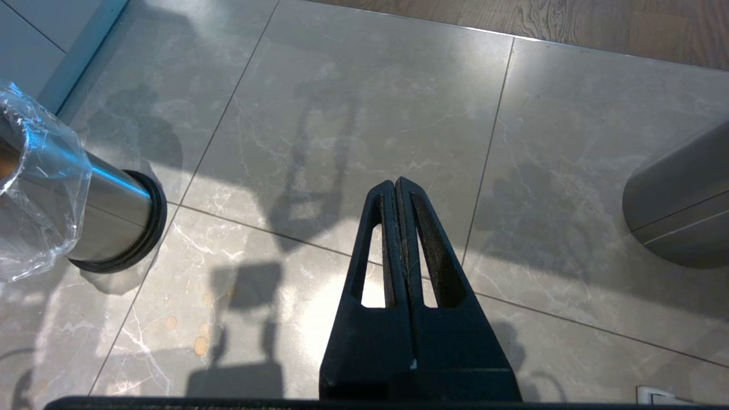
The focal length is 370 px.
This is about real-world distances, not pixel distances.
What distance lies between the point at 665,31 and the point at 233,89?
3.209 feet

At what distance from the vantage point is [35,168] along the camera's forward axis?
1.650 ft

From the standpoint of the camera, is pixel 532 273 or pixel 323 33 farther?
pixel 323 33

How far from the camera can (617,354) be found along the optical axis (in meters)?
0.609

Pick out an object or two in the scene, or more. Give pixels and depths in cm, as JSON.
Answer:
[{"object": "veined grey floor tiles", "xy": [342, 114], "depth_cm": 80.2}, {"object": "dull grey cylinder", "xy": [683, 222], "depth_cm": 57.5}]

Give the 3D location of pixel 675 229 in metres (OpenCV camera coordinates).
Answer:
(0.504, 0.032, 0.594)

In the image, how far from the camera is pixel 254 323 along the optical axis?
0.682 m

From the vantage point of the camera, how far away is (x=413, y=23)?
0.863 meters

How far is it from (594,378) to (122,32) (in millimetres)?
1276

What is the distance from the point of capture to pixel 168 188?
0.779m

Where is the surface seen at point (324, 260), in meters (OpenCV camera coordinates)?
(-0.086, 0.100, 0.708)

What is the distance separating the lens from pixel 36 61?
73.4 cm

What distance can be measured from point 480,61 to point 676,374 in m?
0.688

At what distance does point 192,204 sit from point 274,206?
0.178 meters

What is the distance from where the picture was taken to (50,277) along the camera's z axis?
2.373 ft

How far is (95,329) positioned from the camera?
702mm
